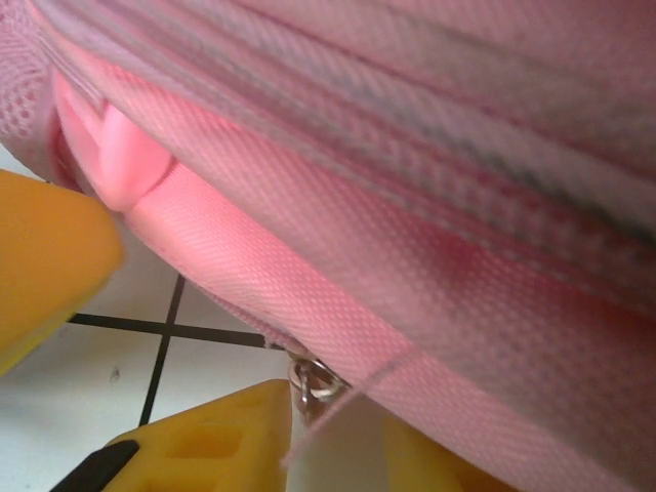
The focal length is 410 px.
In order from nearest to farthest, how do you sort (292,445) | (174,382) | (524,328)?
(524,328) < (292,445) < (174,382)

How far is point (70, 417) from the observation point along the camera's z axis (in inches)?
5.45

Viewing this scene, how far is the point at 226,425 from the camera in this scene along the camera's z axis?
7.0cm

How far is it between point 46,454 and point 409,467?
0.135 meters

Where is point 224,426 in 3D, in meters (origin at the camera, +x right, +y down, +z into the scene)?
(-0.018, 0.031, 0.071)

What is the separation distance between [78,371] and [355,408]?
0.343ft

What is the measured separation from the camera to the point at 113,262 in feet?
0.269

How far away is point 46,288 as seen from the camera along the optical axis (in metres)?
0.064

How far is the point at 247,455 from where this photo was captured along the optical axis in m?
0.060

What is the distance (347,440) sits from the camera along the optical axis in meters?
0.104

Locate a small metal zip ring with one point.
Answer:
(316, 384)

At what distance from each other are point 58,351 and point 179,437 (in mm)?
114

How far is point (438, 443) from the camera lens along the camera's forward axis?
0.060 meters

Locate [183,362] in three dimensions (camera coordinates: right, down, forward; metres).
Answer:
(-0.046, 0.036, 0.129)

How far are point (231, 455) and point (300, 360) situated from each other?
0.049m

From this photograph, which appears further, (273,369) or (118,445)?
(273,369)

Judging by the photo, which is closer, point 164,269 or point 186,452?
point 186,452

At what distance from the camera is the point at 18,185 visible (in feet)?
0.219
